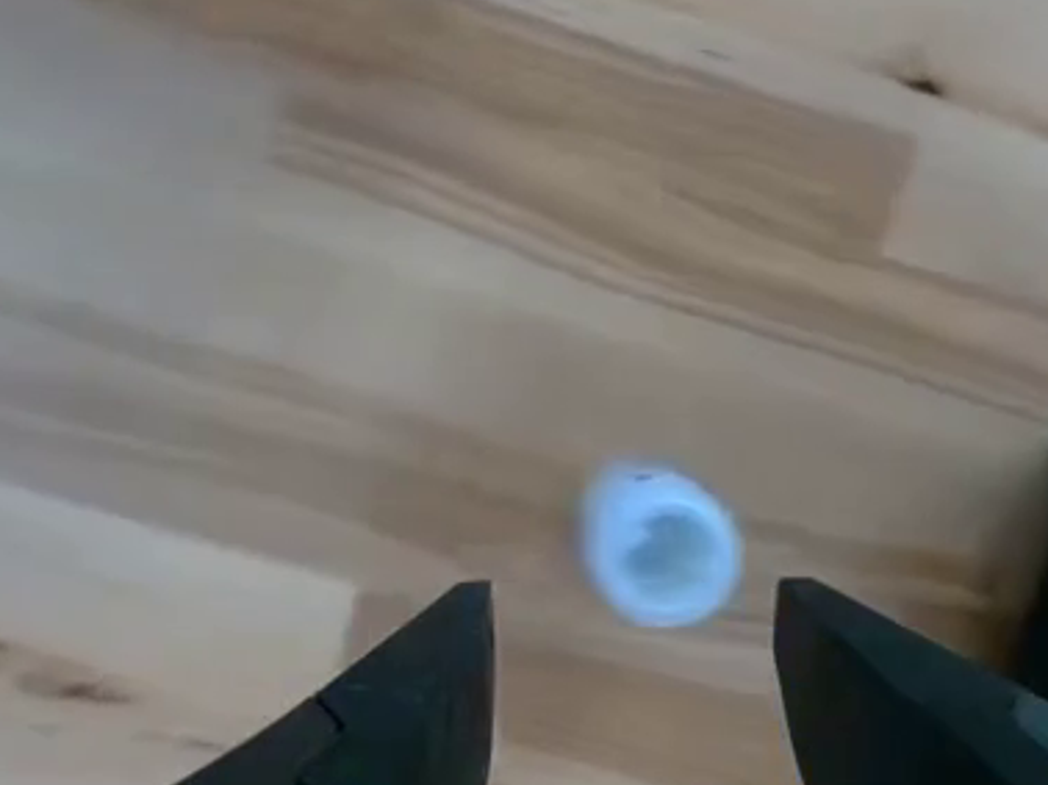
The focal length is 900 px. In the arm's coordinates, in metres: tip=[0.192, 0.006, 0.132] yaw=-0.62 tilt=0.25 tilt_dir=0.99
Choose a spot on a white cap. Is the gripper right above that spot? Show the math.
White cap: at (661, 531)
Where the gripper would land: (605, 469)
Error right in the image ≈ 0.010 m
Error up in the image ≈ -0.006 m
Image right, in the arm's axes = (cos(yaw), sin(yaw)) = (cos(-0.62), sin(-0.62)) = (0.814, -0.581)
Image up, in the arm's axes = (-sin(yaw), cos(yaw)) = (0.581, 0.814)
Move = error right × image right + error up × image up = 0.010 × (0.814, -0.581) + (-0.006) × (0.581, 0.814) = (0.005, -0.011) m
New position = tip + move = (0.192, 0.006) + (0.005, -0.011) = (0.197, -0.005) m
Distance to move = √(0.005² + (-0.011)²) = 0.012 m
Lined up (within 0.02 m)? 0.012 < 0.02, so yes
